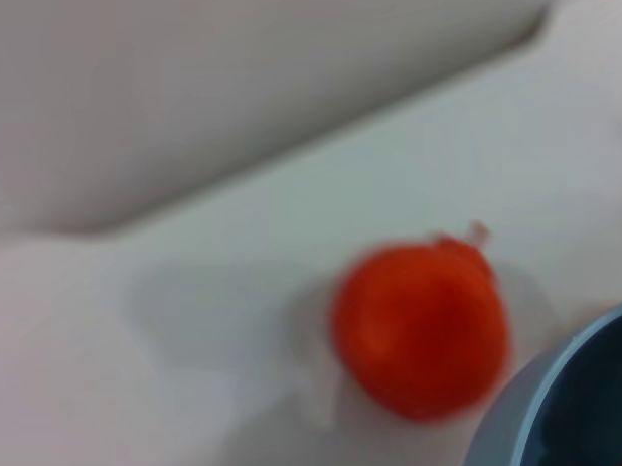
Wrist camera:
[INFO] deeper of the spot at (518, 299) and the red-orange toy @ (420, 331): the spot at (518, 299)
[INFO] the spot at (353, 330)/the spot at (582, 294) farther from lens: the spot at (582, 294)
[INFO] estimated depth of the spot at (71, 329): 31.1 cm
